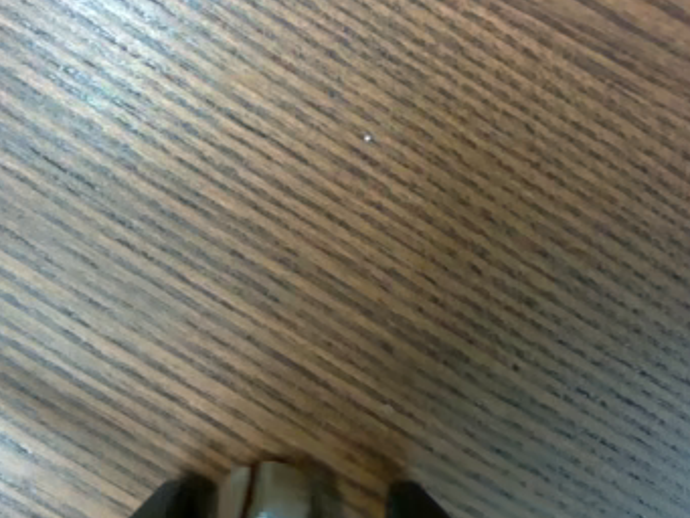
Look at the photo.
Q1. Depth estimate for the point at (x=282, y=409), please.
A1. 3.7 inches.

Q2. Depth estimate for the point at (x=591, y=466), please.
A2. 3.9 inches.

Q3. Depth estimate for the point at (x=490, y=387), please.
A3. 3.8 inches.

